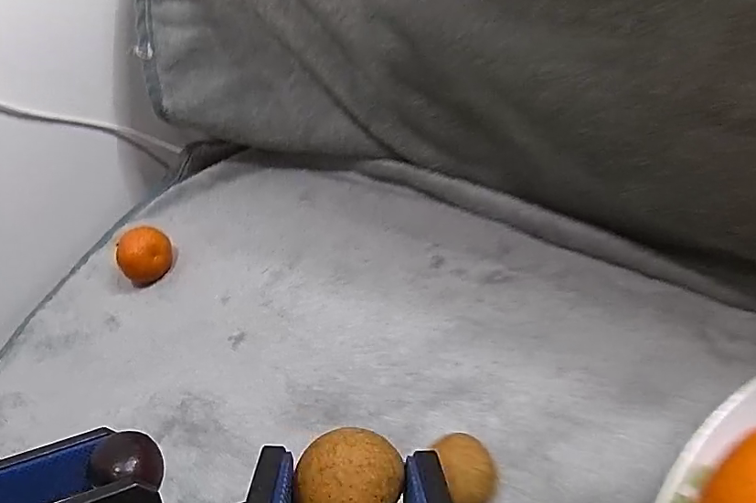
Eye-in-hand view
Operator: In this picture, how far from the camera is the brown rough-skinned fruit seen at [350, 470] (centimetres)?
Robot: Roughly 11.2 centimetres.
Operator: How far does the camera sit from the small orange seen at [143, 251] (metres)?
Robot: Roughly 0.338 metres.
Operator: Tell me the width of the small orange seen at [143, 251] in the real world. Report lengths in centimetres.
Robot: Roughly 3.6 centimetres.
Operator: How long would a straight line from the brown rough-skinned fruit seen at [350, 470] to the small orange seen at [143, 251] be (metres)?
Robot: Roughly 0.270 metres.
